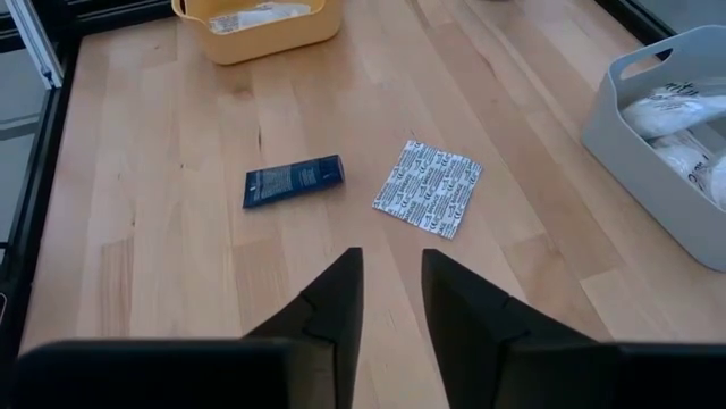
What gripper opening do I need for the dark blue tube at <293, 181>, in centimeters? About 3.2cm, judging by the image.
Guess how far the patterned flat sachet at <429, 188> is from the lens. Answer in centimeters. Somewhere near 36.3cm.
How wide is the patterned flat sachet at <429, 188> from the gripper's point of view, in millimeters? Somewhere near 81mm.
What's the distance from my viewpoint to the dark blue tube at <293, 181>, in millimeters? Roughly 356mm from the viewpoint.
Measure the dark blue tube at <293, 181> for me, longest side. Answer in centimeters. About 10.4cm.
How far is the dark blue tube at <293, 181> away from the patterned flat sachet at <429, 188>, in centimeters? That's roughly 13.3cm.
